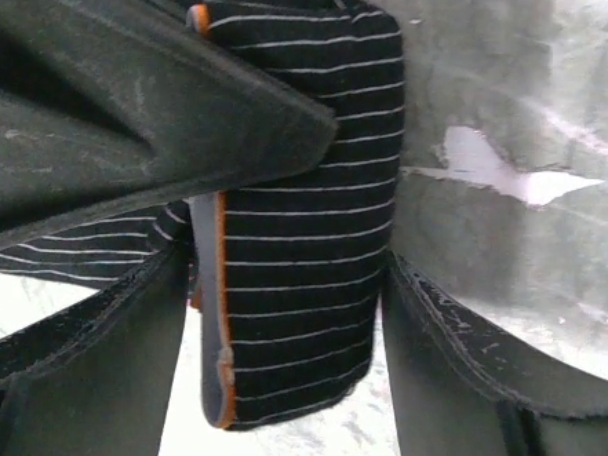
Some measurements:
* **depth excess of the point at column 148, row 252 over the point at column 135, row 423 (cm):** 5.8
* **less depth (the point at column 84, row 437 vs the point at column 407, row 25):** point at column 84, row 437
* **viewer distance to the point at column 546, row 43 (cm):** 11.8
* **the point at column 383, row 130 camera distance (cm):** 12.7
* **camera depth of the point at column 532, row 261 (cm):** 13.8
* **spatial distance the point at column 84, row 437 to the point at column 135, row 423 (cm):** 2.4
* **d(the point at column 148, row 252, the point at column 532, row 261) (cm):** 9.9
